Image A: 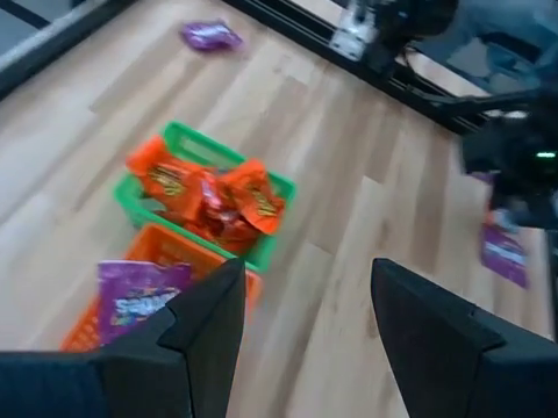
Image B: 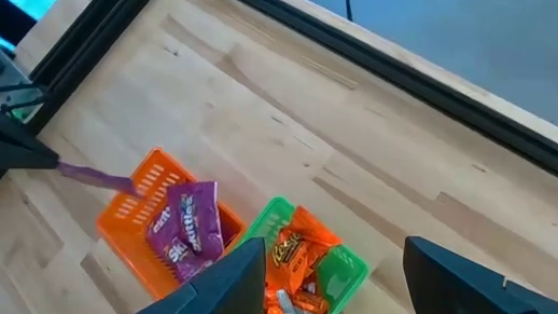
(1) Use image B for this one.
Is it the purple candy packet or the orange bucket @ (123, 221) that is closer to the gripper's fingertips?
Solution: purple candy packet
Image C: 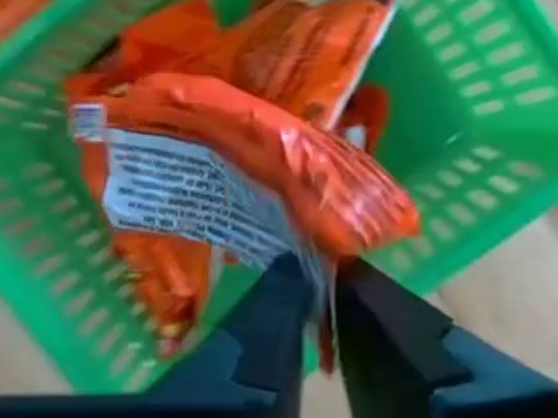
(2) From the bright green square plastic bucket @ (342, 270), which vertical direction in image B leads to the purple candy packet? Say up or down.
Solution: up
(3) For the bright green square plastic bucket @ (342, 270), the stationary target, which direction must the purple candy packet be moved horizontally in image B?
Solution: right
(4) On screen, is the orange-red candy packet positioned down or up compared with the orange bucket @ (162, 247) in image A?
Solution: up
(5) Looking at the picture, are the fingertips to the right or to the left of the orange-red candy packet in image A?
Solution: right
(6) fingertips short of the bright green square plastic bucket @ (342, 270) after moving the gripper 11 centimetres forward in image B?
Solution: yes
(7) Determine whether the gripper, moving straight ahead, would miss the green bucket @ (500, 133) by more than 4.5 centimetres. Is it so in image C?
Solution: yes
